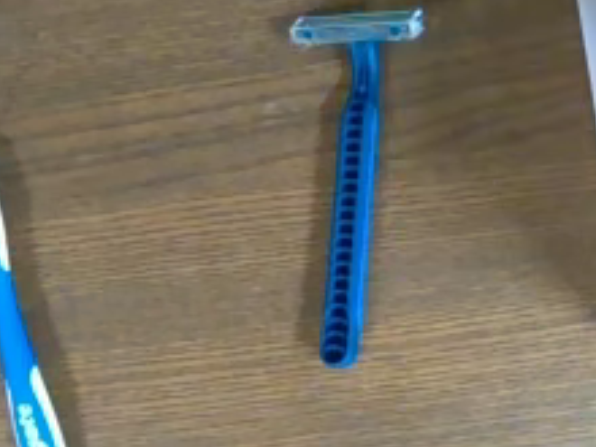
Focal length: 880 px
distance camera to the spot at <453, 150>: 29.3 cm
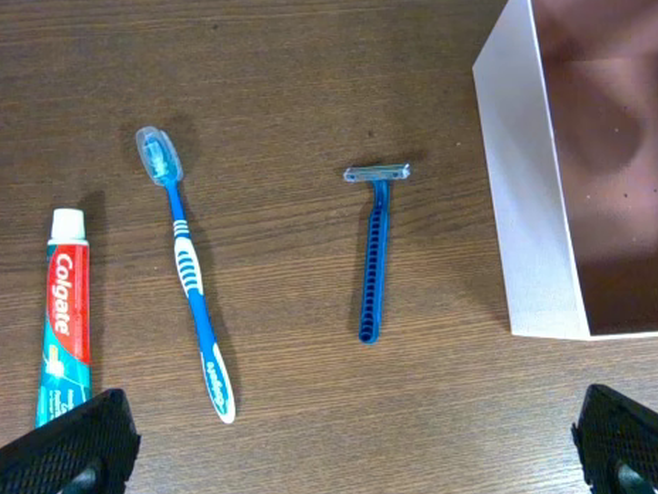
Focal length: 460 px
distance camera to the spot at <163, 152>: 29.6 cm
